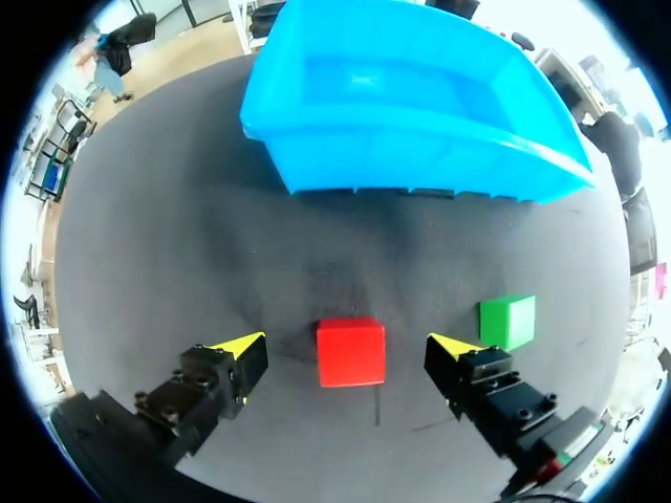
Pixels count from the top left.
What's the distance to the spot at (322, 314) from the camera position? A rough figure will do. ~5 inches
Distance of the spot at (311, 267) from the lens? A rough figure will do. ~5 inches
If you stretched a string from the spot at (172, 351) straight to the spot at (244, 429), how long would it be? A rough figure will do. ~3 inches
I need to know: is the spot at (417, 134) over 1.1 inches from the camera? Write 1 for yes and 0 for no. 1
